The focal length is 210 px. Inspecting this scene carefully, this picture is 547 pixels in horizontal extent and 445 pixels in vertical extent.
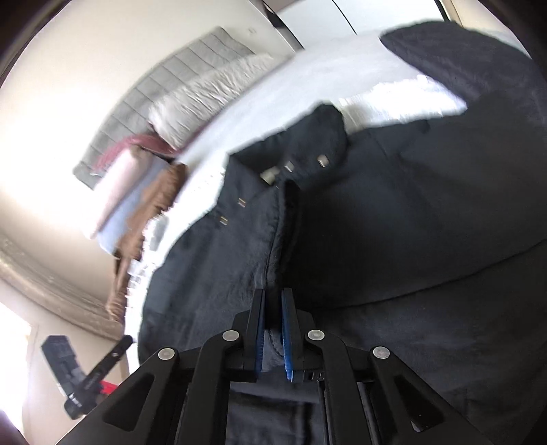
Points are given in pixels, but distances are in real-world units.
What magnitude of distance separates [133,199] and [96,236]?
0.355 meters

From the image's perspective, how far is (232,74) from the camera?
940 millimetres

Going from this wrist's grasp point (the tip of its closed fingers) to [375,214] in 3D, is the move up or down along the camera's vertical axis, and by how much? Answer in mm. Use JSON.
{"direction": "up", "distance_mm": 57}

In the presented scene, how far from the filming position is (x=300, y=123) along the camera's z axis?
29.3 centimetres

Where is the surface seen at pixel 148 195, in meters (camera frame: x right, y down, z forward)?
(-0.500, -0.181, 0.712)

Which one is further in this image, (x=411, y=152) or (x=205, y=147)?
(x=205, y=147)

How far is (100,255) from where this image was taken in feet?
4.446

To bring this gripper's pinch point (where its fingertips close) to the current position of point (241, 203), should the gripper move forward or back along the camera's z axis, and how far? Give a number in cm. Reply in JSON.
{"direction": "forward", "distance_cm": 15.2}

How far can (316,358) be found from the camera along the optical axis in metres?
0.069

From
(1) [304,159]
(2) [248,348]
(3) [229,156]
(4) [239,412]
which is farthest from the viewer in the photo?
(3) [229,156]

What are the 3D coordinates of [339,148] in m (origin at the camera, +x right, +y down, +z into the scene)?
(0.076, -0.109, 0.223)

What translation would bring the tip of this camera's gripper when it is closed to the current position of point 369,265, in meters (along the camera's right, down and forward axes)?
(0.062, -0.020, 0.002)

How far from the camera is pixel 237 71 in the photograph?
0.944 metres

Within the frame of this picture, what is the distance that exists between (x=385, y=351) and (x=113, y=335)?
193.1 centimetres

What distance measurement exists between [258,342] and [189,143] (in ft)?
4.056

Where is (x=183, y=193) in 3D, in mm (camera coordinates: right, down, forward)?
(-293, -155, 620)

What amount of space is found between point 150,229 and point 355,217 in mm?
580

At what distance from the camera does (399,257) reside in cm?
11.9

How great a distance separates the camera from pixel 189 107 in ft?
2.993

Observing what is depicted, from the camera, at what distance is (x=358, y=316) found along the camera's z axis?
4.84 inches

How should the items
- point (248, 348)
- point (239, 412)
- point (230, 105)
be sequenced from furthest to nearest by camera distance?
point (230, 105)
point (239, 412)
point (248, 348)

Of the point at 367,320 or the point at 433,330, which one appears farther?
the point at 367,320

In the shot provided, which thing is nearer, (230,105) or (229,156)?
(229,156)

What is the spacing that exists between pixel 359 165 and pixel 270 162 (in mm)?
158

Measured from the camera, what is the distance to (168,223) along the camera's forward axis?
0.543 m

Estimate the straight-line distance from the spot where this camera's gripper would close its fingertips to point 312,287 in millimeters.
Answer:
31

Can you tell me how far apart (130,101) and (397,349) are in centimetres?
185.7
